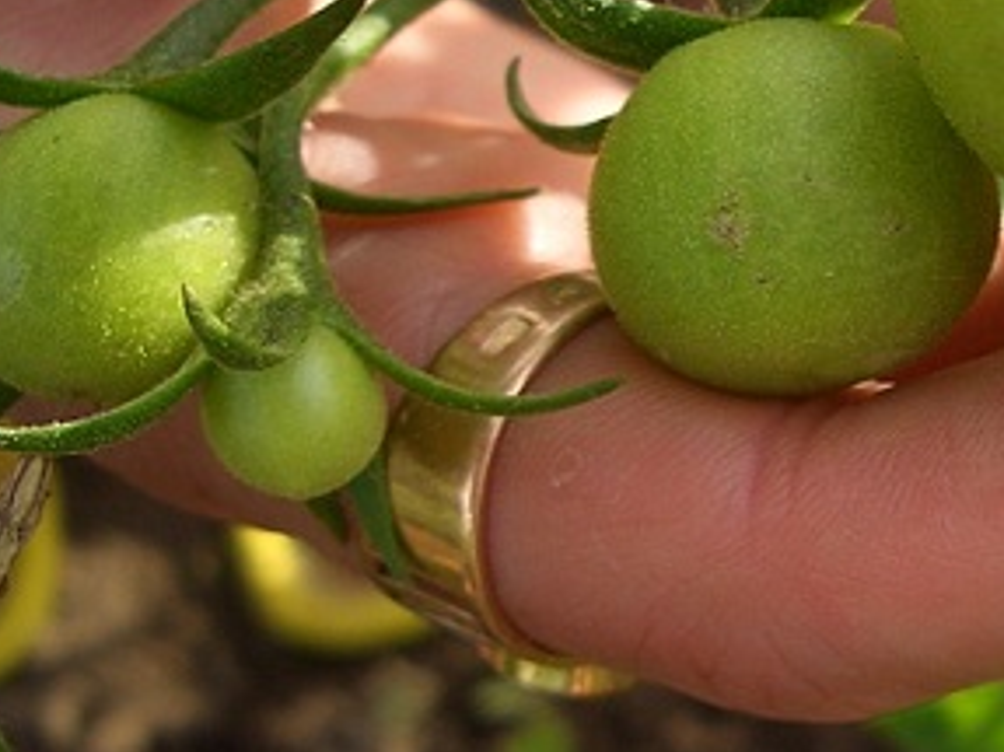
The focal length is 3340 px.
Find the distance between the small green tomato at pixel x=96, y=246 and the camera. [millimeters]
180 mm

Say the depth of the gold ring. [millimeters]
207 mm

